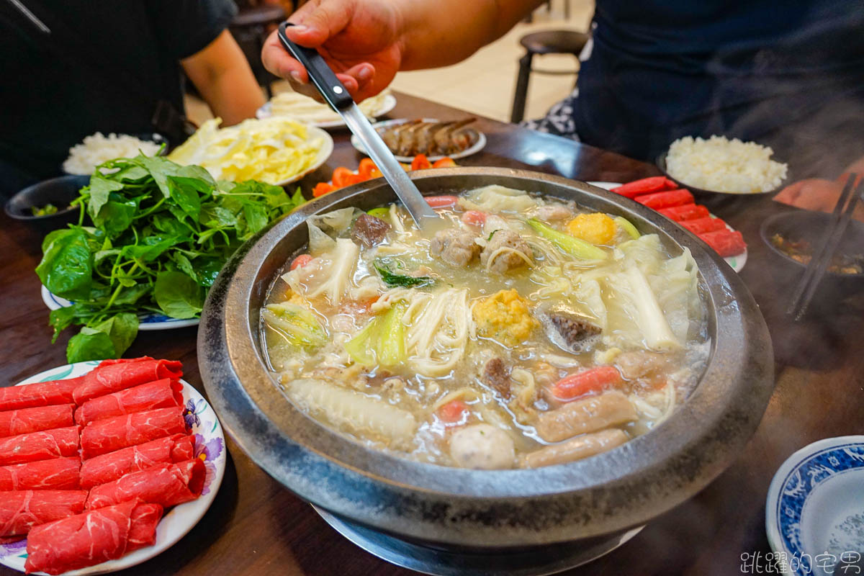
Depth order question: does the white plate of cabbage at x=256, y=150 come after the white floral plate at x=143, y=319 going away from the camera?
yes
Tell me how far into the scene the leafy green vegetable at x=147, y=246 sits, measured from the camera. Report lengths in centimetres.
43.9 cm
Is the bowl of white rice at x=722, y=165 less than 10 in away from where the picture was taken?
no
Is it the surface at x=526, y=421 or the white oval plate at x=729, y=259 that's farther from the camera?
the white oval plate at x=729, y=259
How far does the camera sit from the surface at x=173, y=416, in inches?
13.7 in
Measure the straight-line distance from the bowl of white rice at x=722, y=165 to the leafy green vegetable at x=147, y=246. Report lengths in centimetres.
55.7 cm
